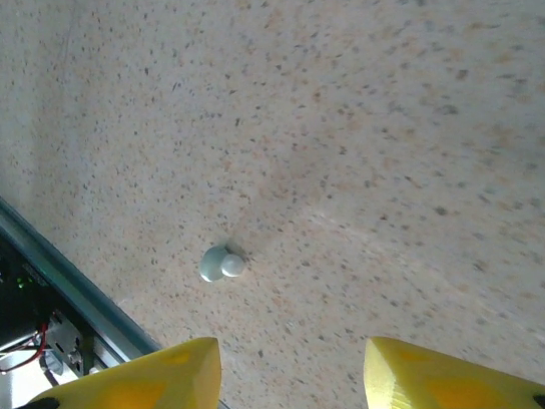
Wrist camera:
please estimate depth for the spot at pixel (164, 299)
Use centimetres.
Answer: 27.6 cm, roughly.
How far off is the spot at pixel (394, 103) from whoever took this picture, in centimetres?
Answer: I'd say 14.6 cm.
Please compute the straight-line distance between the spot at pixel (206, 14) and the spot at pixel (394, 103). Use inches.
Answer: It's about 4.1 in.
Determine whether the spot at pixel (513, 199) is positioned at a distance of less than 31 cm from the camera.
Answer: yes
